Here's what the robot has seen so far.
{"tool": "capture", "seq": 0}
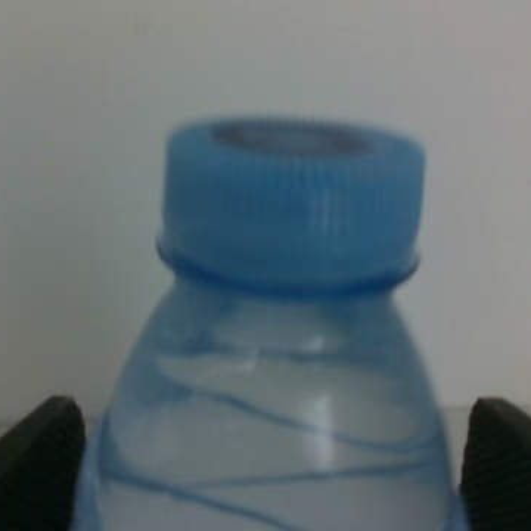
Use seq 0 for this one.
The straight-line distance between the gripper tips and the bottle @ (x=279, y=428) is 0.159 meters.
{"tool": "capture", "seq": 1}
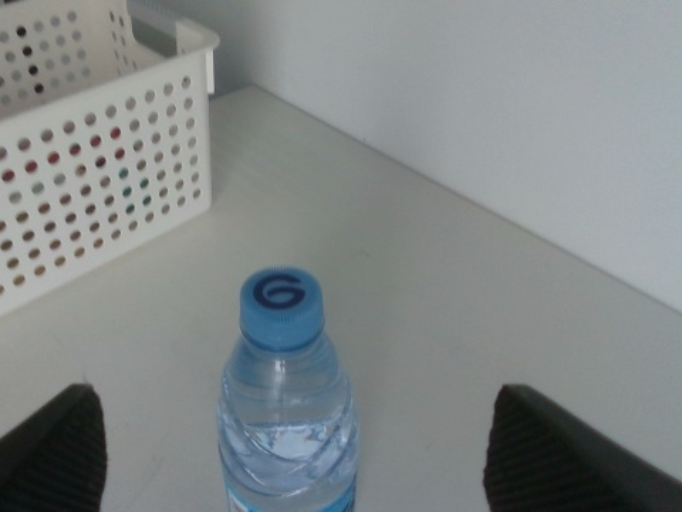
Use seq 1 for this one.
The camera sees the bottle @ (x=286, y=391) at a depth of 0.236 meters.
